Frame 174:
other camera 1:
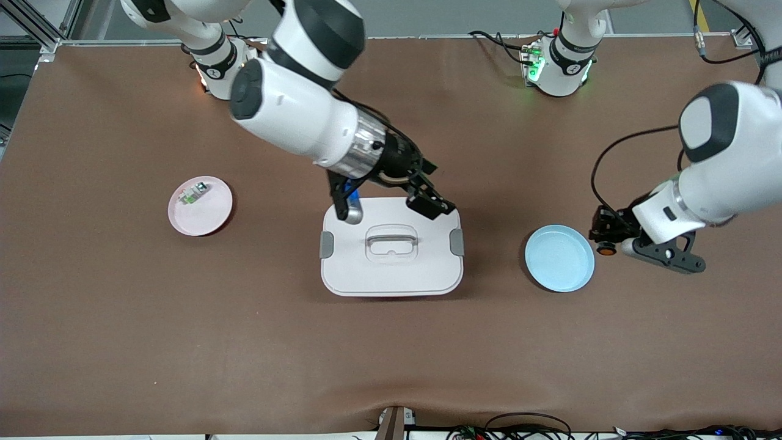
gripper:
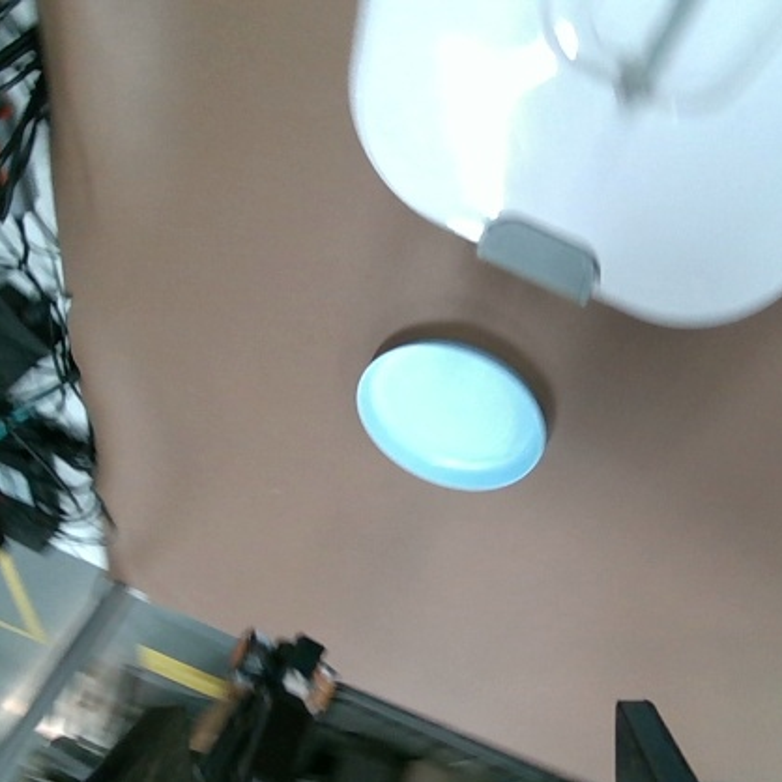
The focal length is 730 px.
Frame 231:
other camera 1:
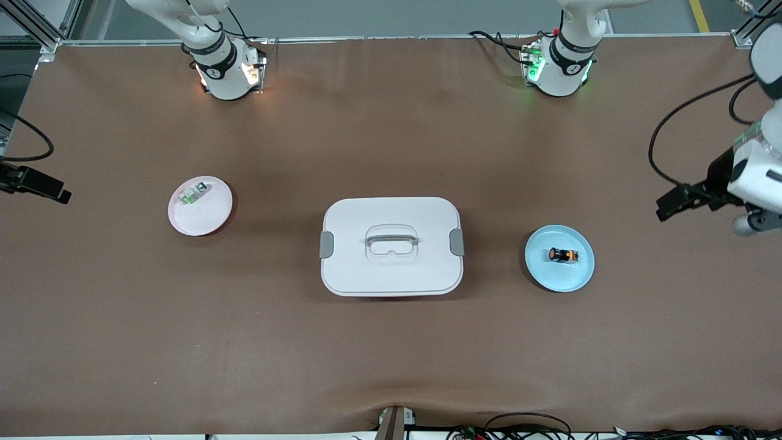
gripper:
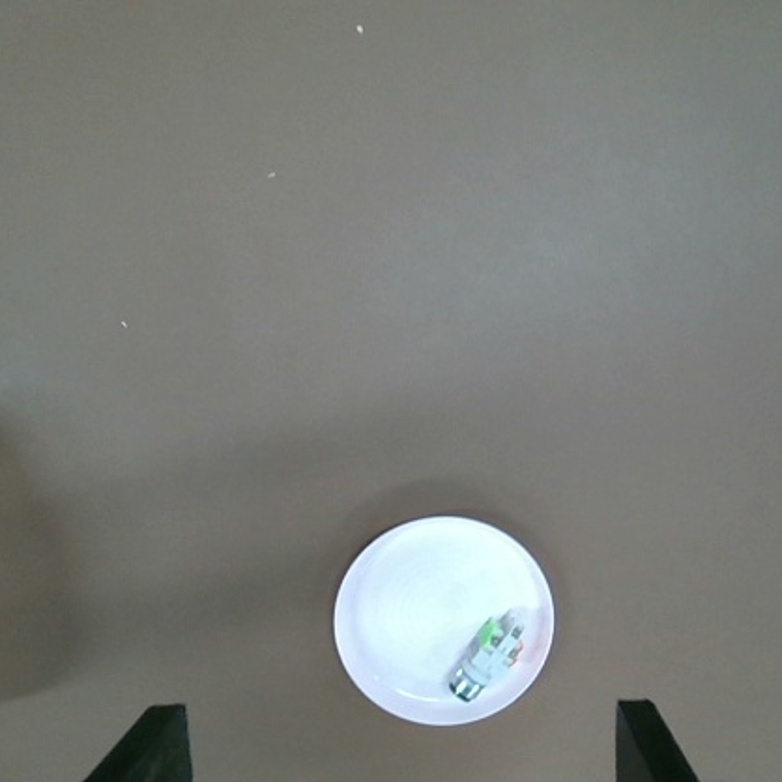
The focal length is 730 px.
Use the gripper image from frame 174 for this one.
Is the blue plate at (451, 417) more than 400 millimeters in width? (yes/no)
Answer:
No
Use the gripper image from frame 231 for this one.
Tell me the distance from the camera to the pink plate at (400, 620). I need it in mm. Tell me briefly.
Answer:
Estimated at 619 millimeters.
